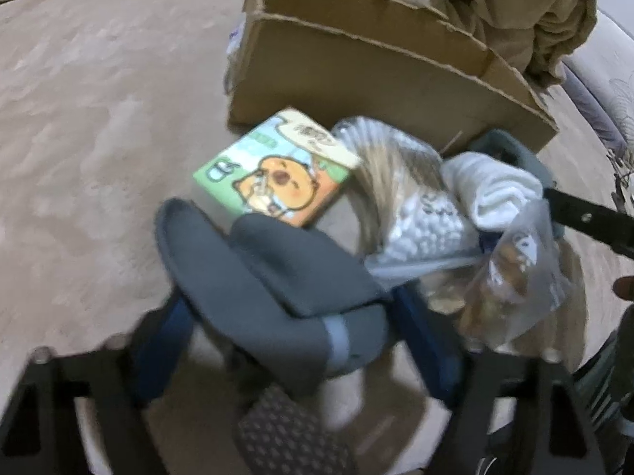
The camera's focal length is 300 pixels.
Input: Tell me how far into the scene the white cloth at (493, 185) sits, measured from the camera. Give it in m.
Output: Its depth is about 0.115 metres.
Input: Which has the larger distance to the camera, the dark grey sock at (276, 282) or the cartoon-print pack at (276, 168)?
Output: My answer is the cartoon-print pack.
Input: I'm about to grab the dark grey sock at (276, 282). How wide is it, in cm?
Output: It's about 4.7 centimetres across.
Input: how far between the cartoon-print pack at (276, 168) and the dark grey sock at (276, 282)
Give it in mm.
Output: It's about 45 millimetres.
